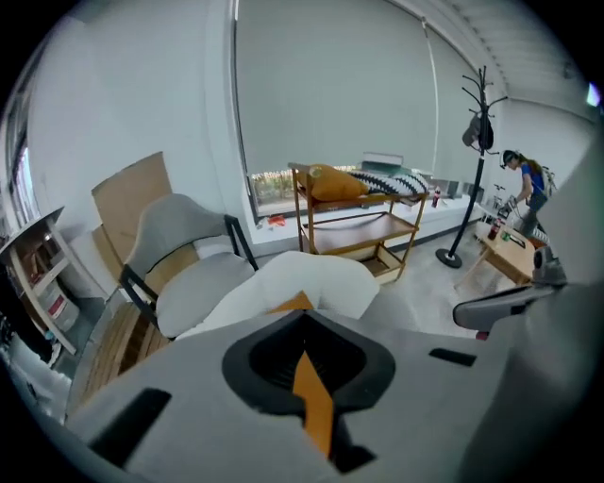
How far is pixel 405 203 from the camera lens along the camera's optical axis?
781 mm

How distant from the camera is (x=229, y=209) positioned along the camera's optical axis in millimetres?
662

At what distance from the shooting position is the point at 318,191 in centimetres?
40.5

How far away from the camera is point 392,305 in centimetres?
48.0

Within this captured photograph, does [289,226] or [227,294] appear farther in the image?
[289,226]

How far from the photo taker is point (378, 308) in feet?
1.56

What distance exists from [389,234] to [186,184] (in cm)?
104.1

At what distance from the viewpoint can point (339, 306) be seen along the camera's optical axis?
0.50 meters

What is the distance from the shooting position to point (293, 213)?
1.05 meters

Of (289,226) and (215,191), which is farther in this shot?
(289,226)

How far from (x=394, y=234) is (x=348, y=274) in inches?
14.18

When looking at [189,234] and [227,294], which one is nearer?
[227,294]

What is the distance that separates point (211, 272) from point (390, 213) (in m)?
1.08

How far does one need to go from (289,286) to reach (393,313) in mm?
407

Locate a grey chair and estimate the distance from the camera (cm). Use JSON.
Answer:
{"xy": [179, 236], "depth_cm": 58.6}

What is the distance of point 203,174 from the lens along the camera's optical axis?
0.57 metres

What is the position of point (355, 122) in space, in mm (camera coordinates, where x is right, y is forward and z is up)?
(350, 746, 791)

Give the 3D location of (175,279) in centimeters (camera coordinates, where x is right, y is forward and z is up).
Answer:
(-58.6, 51.7, -17.6)
